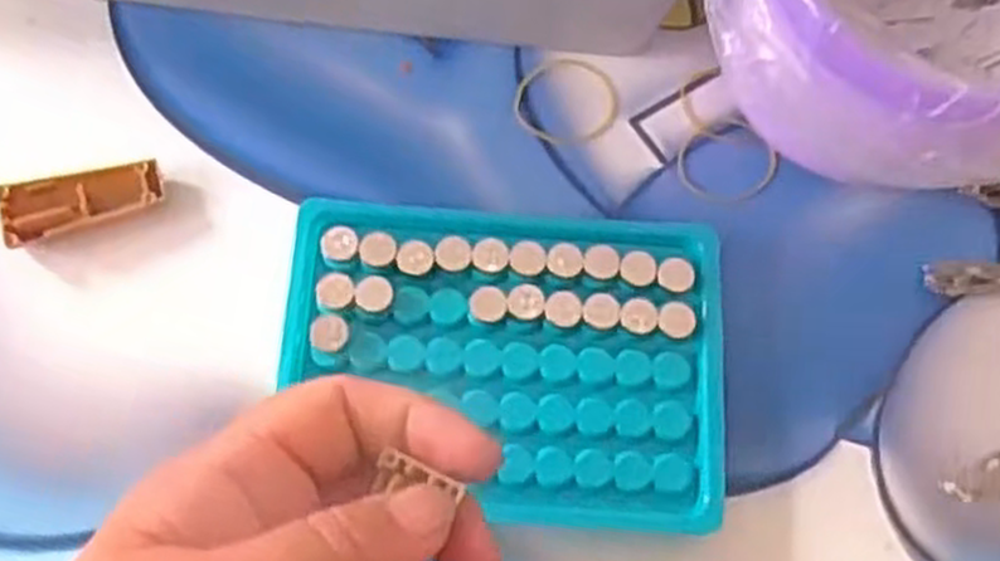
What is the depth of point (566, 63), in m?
0.340
